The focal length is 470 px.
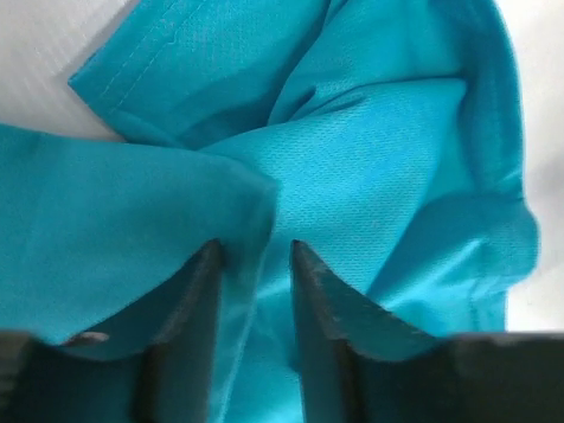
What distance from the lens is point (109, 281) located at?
0.468 ft

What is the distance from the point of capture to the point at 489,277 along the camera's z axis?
182mm

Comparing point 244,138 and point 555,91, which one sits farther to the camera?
point 555,91

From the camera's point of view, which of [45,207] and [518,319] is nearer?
[45,207]

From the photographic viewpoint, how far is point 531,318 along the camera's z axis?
0.907 feet

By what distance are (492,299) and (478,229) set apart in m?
0.05

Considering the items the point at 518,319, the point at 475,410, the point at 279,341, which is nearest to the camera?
the point at 475,410

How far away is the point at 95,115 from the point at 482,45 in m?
0.14

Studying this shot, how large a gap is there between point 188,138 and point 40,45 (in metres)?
0.05

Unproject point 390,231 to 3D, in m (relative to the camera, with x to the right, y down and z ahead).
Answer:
(0.037, 0.007, 0.162)

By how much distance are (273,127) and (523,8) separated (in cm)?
13.3

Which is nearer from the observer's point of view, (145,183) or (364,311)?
(364,311)

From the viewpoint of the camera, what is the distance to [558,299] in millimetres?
279

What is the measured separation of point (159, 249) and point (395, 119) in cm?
8.8

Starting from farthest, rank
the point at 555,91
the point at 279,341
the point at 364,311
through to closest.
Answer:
1. the point at 555,91
2. the point at 279,341
3. the point at 364,311

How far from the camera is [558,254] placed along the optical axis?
0.26 metres

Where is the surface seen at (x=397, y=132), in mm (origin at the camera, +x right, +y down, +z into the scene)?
(38, -26, 154)

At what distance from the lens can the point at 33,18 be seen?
0.13m

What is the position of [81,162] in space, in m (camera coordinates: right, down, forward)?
(-0.065, -0.015, 0.144)

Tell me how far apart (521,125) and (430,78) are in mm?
41

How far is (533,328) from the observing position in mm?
283

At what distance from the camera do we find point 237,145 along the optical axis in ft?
0.45

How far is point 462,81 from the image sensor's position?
0.17m
